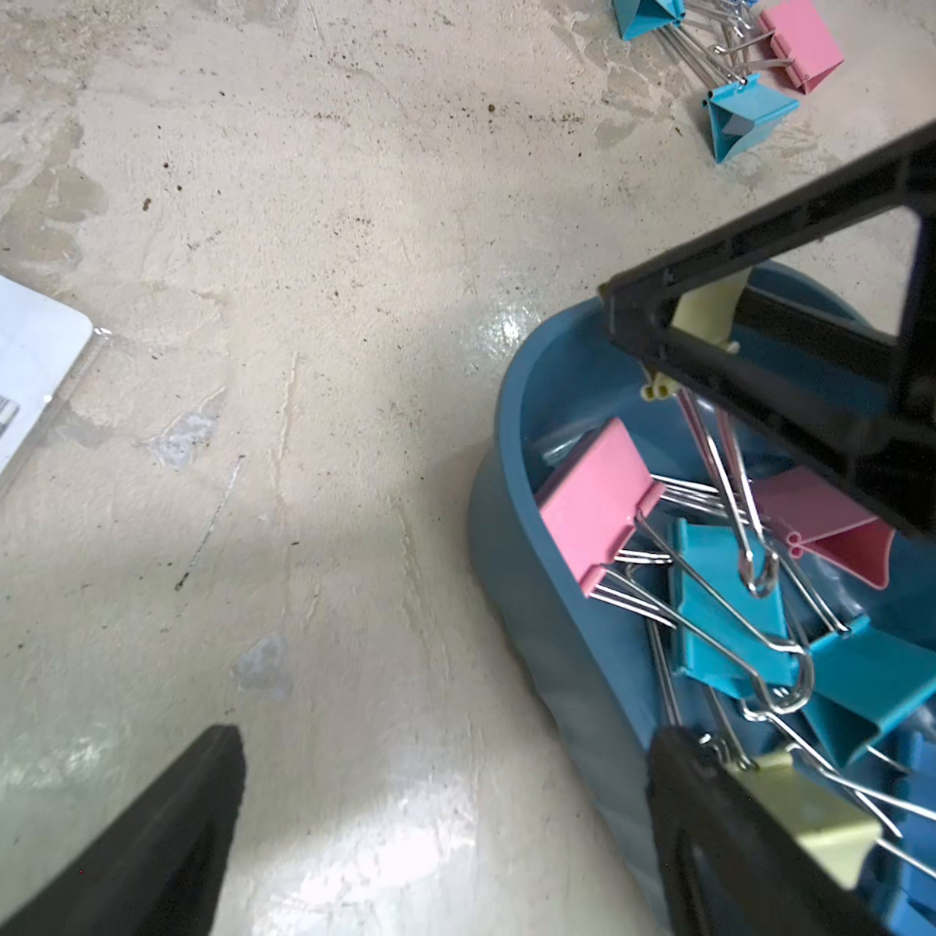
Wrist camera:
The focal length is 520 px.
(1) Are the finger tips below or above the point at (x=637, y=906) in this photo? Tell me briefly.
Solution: In the photo, the finger tips are above the point at (x=637, y=906).
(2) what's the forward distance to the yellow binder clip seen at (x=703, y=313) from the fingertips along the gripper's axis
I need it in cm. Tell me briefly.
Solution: 8 cm more.
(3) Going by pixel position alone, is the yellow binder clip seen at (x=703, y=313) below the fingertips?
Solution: No.
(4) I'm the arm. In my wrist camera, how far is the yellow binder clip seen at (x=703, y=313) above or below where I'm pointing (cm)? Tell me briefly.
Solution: Looks like 6 cm up.
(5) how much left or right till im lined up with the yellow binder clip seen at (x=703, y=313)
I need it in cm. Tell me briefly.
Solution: Maybe 6 cm right.
